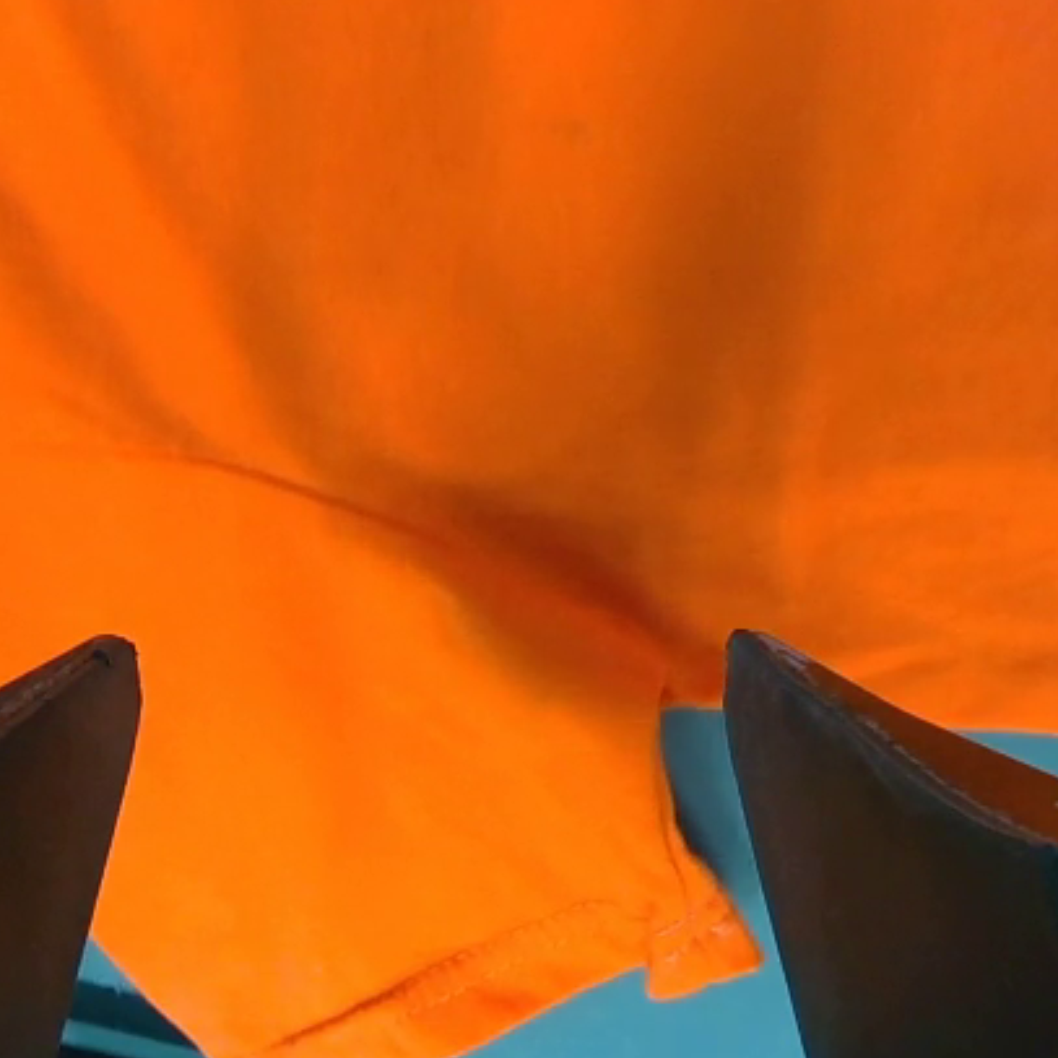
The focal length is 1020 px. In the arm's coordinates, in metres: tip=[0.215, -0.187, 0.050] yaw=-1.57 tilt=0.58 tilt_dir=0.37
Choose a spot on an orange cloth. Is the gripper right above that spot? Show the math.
Orange cloth: at (414, 315)
Where the gripper would land: (474, 568)
Offset right in the picture ≈ -0.009 m
Offset up in the picture ≈ 0.045 m
Picture right, in the arm's axes = (cos(yaw), sin(yaw)) = (cos(-1.57), sin(-1.57)) = (0.001, -1.000)
Picture up, in the arm's axes = (-sin(yaw), cos(yaw)) = (1.000, 0.001)
Move = offset right * picture right + offset up * picture up = -0.009 * (0.001, -1.000) + 0.045 * (1.000, 0.001) = (0.045, 0.009) m
Target = tip + move = (0.215, -0.187) + (0.045, 0.009) = (0.260, -0.178) m
Length of the move = sqrt(0.045^2 + 0.009^2) = 0.046 m
Lined up (within 0.02 m)? 0.046 >= 0.02, so no
